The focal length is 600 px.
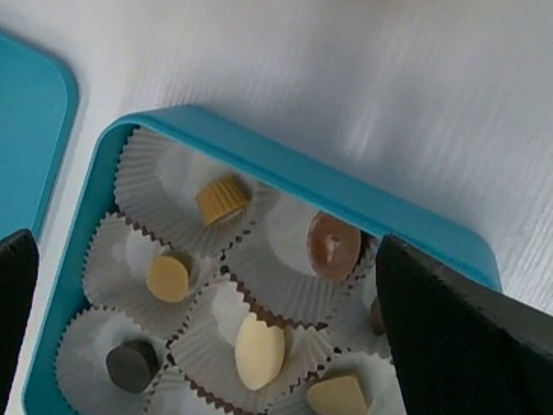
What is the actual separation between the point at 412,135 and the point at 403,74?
2.8cm

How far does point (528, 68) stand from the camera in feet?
0.838

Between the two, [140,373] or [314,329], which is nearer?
[314,329]

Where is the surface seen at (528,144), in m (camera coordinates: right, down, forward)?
(0.106, -0.027, 0.262)

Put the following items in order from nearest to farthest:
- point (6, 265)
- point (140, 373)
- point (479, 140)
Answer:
point (6, 265)
point (479, 140)
point (140, 373)

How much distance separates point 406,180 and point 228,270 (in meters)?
0.092

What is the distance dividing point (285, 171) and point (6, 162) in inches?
7.39

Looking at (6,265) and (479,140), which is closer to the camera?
(6,265)

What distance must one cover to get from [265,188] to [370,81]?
0.068m

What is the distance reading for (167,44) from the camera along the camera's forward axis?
11.63 inches

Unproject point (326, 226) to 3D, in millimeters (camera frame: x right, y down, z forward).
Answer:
(22, 8, 275)

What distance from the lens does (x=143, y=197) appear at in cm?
29.7

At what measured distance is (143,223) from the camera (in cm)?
28.7

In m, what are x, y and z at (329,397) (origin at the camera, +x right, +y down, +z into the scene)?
(0.025, 0.092, 0.295)

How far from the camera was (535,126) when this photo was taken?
10.23 inches

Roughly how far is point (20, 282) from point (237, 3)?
0.193 meters

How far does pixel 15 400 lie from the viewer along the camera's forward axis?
382mm

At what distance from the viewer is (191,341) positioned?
11.86 inches

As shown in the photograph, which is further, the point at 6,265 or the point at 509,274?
the point at 509,274

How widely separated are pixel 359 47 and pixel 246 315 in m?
0.139

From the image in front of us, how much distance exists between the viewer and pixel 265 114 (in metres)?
0.290

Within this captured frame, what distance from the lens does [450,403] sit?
107mm

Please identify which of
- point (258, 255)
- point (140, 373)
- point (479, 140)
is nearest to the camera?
point (479, 140)
